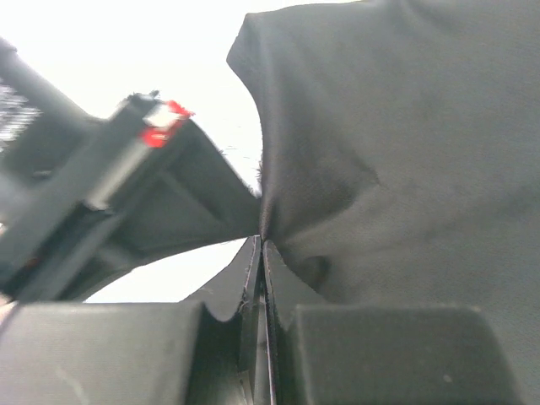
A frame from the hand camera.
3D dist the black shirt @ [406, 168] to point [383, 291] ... 6.5 cm
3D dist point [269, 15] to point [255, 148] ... 7.9 cm
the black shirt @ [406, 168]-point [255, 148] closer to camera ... the black shirt @ [406, 168]
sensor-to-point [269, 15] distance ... 19.6 cm
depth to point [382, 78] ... 17.7 cm
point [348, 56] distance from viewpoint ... 18.3 cm
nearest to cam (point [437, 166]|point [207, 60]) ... point [437, 166]
